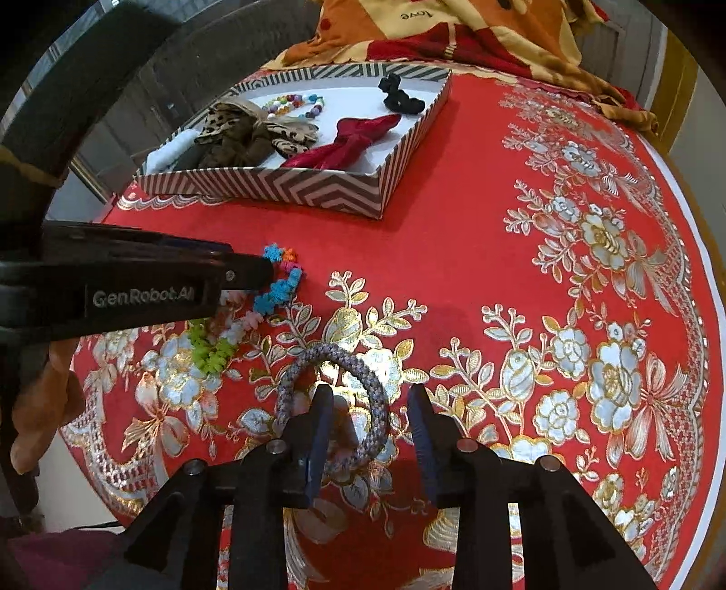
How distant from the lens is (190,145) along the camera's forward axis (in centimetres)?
23.0

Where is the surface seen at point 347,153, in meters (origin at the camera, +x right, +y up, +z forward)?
(-0.012, 0.109, 0.158)

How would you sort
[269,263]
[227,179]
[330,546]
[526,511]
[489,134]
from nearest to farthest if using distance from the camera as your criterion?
1. [526,511]
2. [330,546]
3. [269,263]
4. [227,179]
5. [489,134]

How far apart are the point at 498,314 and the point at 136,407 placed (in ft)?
0.809

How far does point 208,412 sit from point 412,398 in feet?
0.379

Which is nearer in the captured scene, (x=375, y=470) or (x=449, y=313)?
(x=375, y=470)

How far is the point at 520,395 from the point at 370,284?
99 millimetres

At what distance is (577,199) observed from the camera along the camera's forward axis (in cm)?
16.1

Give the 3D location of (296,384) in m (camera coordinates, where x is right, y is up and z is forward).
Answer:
(-0.036, -0.032, 0.138)

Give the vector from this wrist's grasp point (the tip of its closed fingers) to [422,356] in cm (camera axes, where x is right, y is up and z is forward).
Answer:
(2.7, 2.0, 0.6)

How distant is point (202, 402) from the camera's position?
0.464ft

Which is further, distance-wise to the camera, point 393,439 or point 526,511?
point 393,439

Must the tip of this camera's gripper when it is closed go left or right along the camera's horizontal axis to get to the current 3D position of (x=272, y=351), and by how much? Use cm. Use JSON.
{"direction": "left", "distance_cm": 5.2}

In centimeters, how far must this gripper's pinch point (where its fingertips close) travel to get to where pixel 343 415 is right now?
1.5

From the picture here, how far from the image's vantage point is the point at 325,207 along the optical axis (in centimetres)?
17.4

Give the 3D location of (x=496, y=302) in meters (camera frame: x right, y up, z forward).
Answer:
(0.070, 0.011, 0.140)

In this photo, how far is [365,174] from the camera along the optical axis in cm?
13.4

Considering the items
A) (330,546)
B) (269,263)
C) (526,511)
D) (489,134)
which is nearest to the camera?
(526,511)

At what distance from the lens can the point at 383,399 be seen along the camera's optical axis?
5.06 inches

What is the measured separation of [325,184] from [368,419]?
0.132 meters

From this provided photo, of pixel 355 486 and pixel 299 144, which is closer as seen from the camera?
pixel 355 486

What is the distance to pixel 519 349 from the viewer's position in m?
0.129

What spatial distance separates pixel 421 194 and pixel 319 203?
70 millimetres

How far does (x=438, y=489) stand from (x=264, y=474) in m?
0.047

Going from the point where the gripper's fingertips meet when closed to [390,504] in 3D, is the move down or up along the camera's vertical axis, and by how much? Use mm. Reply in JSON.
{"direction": "down", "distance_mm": 48}

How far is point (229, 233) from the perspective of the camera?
0.188 m

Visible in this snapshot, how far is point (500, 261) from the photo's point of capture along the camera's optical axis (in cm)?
14.9
